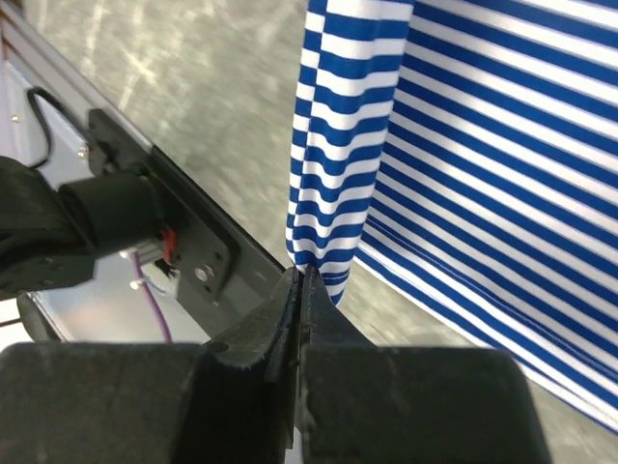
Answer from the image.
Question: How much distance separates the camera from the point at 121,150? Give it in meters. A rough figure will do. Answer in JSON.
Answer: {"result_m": 0.32}

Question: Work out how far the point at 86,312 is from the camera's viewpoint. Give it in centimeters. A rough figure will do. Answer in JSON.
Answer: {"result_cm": 58}

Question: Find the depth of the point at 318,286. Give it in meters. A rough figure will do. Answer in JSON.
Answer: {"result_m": 0.12}

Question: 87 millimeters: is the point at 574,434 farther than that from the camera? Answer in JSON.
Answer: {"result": true}

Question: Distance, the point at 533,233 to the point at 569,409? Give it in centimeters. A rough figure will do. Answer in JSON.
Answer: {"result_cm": 9}

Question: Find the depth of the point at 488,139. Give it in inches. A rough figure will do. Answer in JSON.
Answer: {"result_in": 6}

